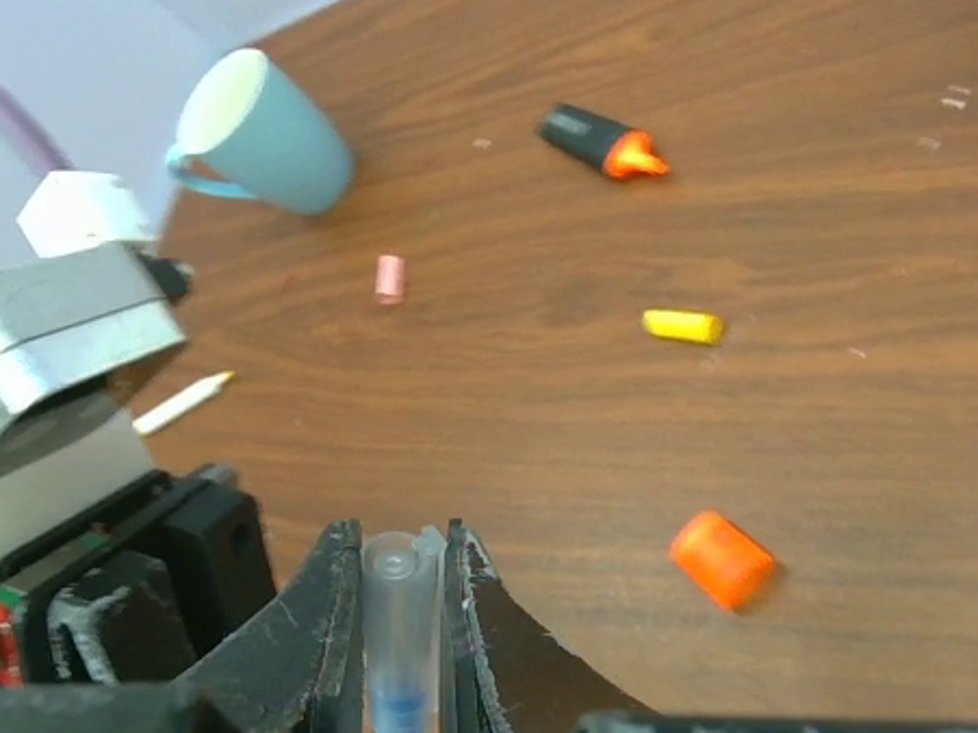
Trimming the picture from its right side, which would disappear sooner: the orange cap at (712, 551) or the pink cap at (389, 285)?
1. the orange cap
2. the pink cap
1
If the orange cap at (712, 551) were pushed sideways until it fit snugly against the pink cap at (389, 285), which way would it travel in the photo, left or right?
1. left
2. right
1
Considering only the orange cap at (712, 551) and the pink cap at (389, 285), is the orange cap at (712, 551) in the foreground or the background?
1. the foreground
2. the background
1
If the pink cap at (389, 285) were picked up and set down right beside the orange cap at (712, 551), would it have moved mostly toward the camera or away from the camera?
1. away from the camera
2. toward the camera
2
